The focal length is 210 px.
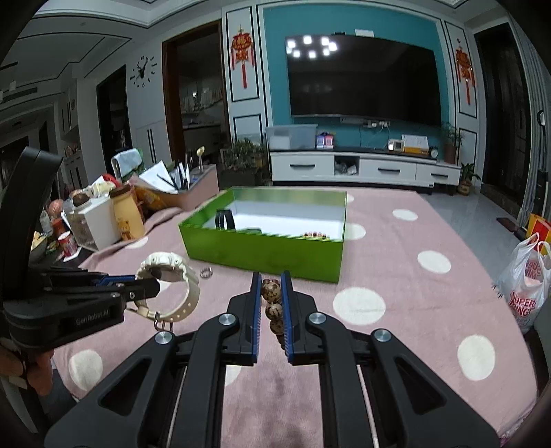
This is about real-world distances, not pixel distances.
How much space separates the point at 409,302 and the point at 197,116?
4.674 m

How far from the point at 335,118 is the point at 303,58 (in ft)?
2.395

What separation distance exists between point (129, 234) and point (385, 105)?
231.0 cm

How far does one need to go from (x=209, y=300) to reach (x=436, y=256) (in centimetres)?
40.8

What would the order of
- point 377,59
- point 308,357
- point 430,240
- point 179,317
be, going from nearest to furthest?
point 308,357
point 179,317
point 430,240
point 377,59

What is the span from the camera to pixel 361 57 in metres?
1.515

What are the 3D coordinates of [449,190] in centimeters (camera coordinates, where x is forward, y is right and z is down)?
(171.3, 195.4, -36.6)

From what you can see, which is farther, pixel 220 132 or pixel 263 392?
pixel 220 132

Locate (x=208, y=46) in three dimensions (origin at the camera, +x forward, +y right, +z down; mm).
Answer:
(2341, -1005, -2787)

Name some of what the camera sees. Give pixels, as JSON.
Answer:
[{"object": "plastic bag", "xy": [530, 286]}, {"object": "brown wooden bead bracelet", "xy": [271, 303]}]

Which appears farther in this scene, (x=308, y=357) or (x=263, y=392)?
(x=263, y=392)

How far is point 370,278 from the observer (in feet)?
0.972

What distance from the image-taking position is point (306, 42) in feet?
5.159

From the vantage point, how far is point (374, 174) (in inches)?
71.12

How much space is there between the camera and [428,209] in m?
0.490

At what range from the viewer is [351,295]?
10.64 inches

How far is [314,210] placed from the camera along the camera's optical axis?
472 millimetres

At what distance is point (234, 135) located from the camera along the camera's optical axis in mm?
2233
